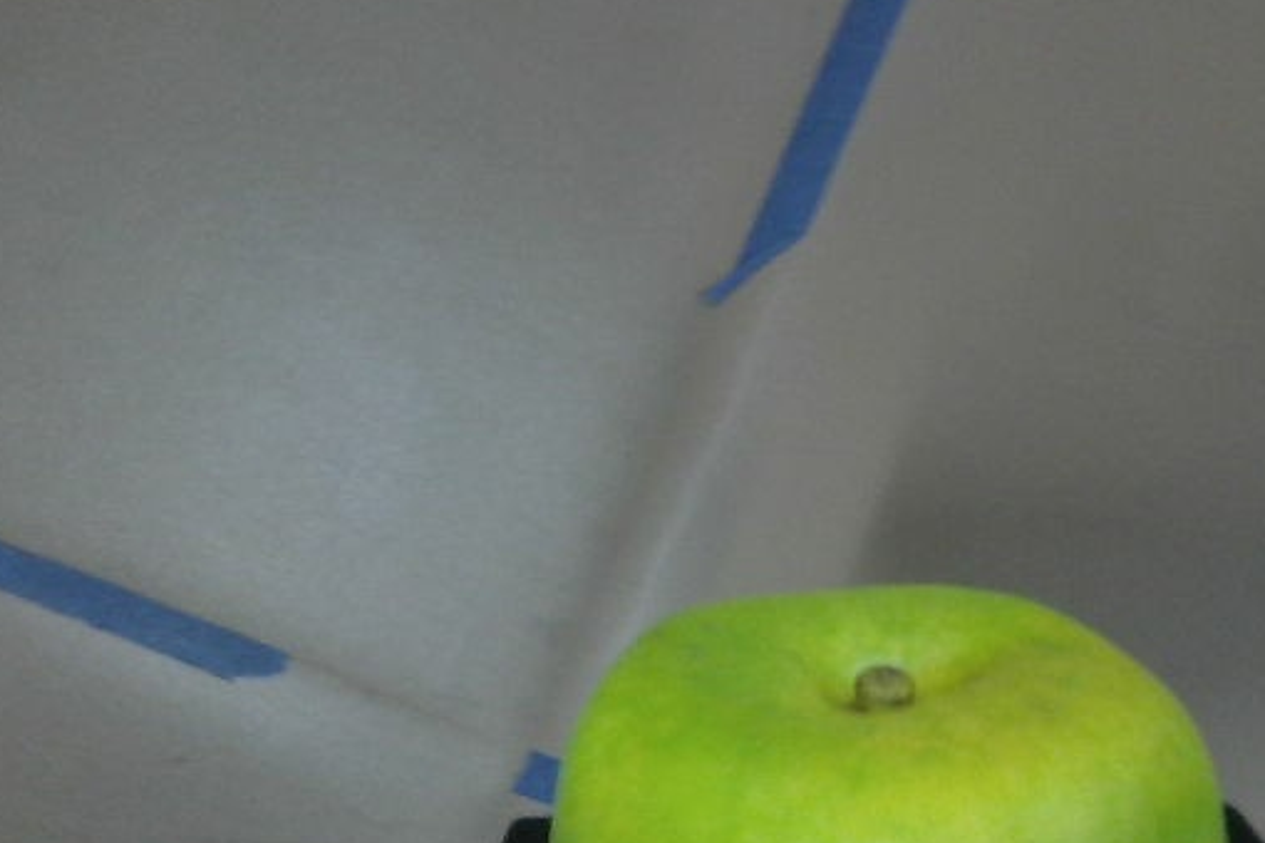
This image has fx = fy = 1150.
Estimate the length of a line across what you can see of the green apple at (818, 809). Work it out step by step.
Physical size ≈ 8.1 cm
Edge pixels: (556, 809), (1221, 809)
Size in the image = 1221 - 556 = 665 px
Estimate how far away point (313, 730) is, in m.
0.232
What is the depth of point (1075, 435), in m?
0.221
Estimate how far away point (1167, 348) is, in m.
0.218
